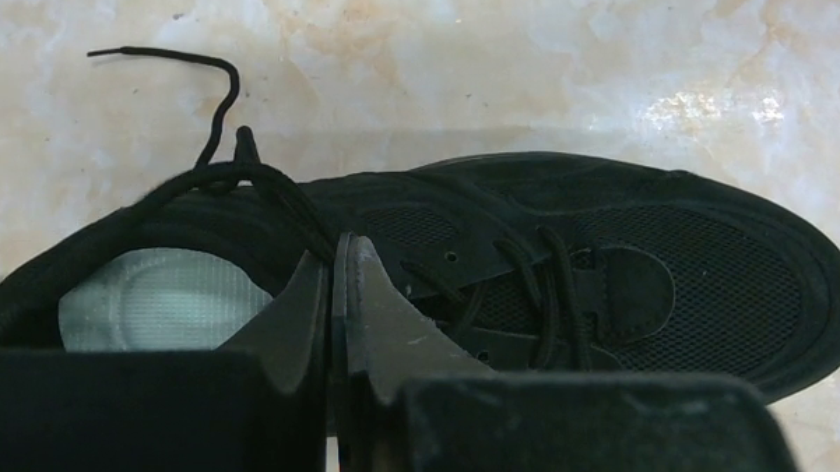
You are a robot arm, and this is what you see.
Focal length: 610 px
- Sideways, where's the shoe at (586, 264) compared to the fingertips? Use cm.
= right: 7.4
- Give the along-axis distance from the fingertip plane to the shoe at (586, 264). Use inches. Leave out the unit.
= 0.6
